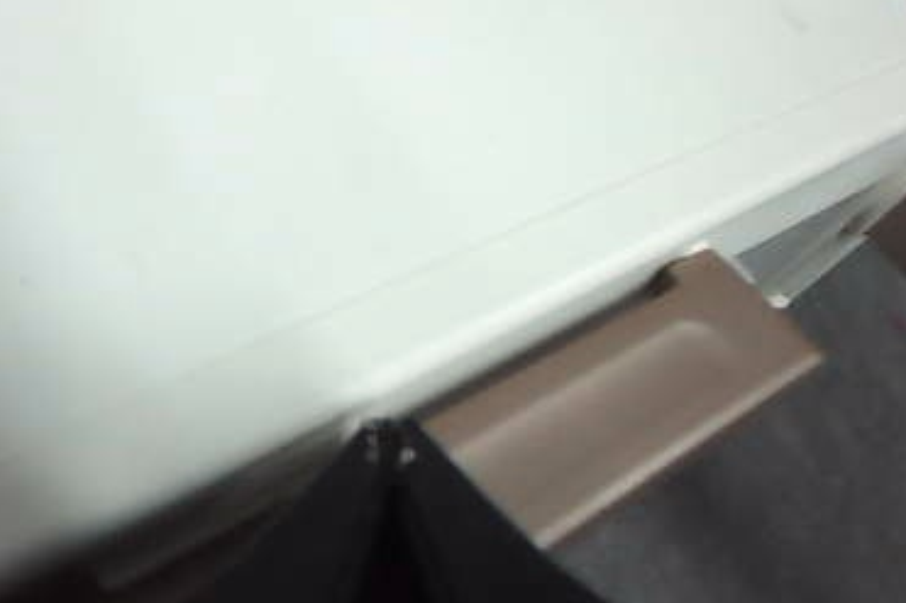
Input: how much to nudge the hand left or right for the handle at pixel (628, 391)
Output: Right: 1.4 in.
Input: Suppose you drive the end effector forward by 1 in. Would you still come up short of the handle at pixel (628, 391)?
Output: Yes.
